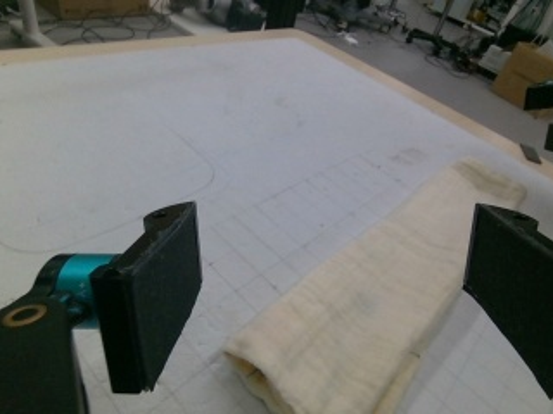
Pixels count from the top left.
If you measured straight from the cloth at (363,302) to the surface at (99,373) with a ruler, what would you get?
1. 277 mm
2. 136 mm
2.
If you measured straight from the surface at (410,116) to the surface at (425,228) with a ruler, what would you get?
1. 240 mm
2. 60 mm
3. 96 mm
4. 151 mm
1.
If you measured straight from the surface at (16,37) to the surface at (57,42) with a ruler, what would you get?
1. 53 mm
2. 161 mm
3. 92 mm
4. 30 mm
2.
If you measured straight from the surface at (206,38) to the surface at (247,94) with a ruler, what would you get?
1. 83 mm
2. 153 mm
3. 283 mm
2.
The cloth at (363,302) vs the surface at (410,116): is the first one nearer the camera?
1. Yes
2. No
1.
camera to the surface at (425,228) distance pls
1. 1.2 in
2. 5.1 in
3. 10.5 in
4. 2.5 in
3.
